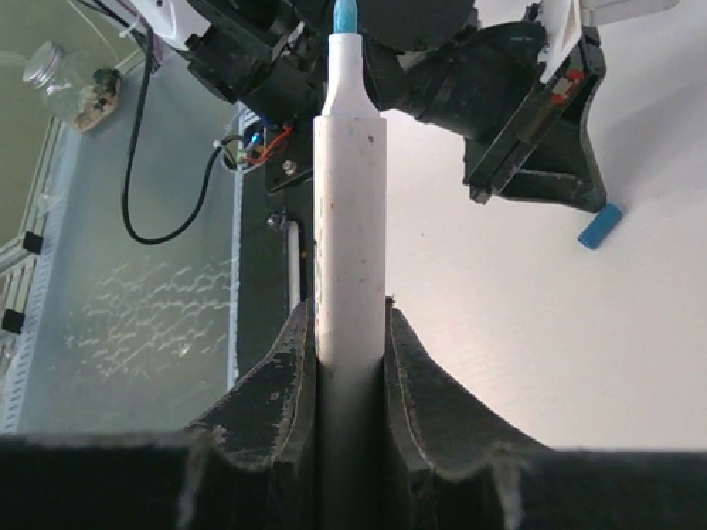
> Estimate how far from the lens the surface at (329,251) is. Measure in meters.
I'd estimate 0.107 m.
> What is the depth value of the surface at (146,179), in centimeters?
Somewhere near 75.9 cm.
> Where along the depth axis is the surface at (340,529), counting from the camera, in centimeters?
Approximately 10.2 cm.
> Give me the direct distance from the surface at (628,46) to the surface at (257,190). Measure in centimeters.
roughly 35.5 cm
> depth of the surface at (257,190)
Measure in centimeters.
61.3 cm or so.
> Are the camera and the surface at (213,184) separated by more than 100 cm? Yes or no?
No
